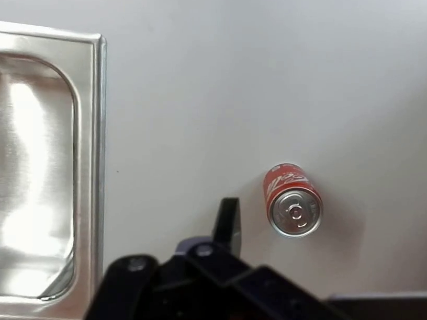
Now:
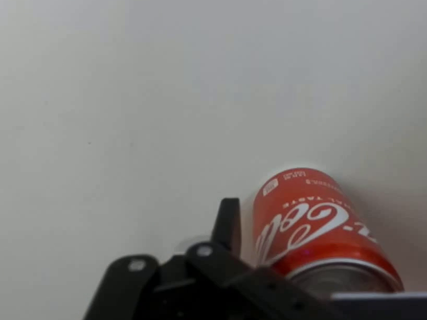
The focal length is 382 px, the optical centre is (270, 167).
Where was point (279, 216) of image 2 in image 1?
[280, 176]
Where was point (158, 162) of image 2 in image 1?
[225, 146]
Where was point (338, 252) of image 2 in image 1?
[302, 185]
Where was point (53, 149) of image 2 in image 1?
[179, 129]
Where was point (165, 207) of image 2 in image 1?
[222, 169]
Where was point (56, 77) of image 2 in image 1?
[191, 98]
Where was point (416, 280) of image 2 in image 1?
[338, 235]
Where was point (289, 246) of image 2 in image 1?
[285, 182]
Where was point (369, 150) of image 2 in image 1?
[325, 161]
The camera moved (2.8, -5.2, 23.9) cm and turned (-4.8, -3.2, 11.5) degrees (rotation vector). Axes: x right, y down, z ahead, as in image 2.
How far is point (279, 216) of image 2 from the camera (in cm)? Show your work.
In image 1: (280, 176)
Lens distortion: small
Corrected for the turn = (280, 176) rotated by (4.8, 3.2, -11.5) degrees = (300, 140)
Shift in y = 140 - 216 = -76 px
Pixels from centre = 140 - 167 = -27 px
Depth = (focal length × move down - pixels from centre × move ahead) / shift = (382 × (-5.2) - (-27) × 23.9) / (-76) = (-1986.4 - (-645.3)) / (-76) = -1341.1 / (-76) = 17.6 cm
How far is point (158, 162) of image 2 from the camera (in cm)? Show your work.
In image 1: (225, 146)
Lens distortion: small
Corrected for the turn = (225, 146) rotated by (4.8, 3.2, -11.5) degrees = (240, 121)
Shift in x = 240 - 158 = 82 px
Pixels from centre = 240 - 270 = -30 px
Depth = (focal length × move right - pixels from centre × move ahead) / shift = (382 × 2.8 - (-30) × 23.9) / 82 = (1069.6 - (-717)) / 82 = 1786.6 / 82 = 21.8 cm
